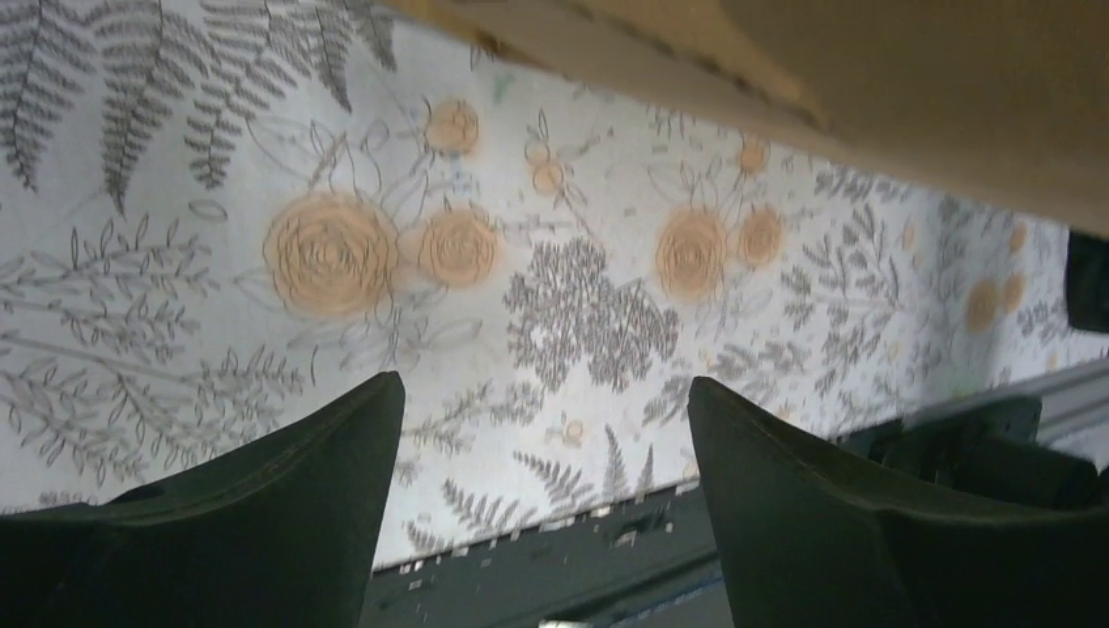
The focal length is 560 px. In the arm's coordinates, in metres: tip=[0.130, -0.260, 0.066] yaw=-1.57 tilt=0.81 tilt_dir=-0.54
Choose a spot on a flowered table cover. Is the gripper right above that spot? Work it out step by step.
Flowered table cover: at (324, 202)
Where the gripper would land: (467, 340)
Gap right in the picture ≈ -0.045 m
Gap up in the picture ≈ 0.049 m
Picture right, in the arm's axes = (cos(yaw), sin(yaw)) = (cos(-1.57), sin(-1.57)) = (0.001, -1.000)
Picture up, in the arm's axes = (-sin(yaw), cos(yaw)) = (1.000, 0.001)
Move = gap right · picture right + gap up · picture up = -0.045 · (0.001, -1.000) + 0.049 · (1.000, 0.001) = (0.049, 0.045) m
Target = tip + move = (0.130, -0.260) + (0.049, 0.045) = (0.179, -0.215) m
Length of the move = √(0.049² + 0.045²) = 0.067 m
Lined up (within 0.02 m)? 0.067 ≥ 0.02, so no
